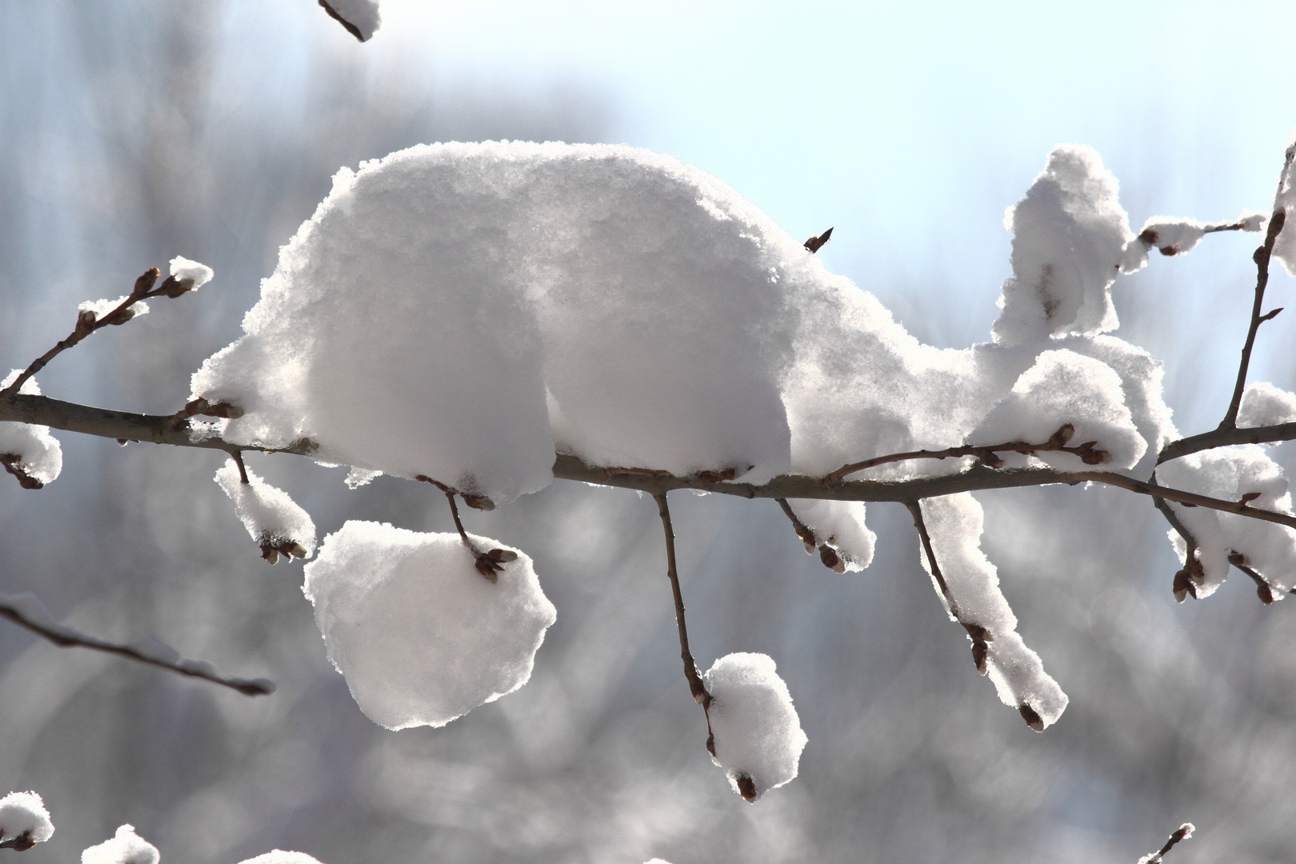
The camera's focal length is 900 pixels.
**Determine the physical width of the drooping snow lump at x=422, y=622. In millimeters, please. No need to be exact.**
About 49 mm.

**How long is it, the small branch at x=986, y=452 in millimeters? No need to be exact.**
Somewhere around 50 mm.

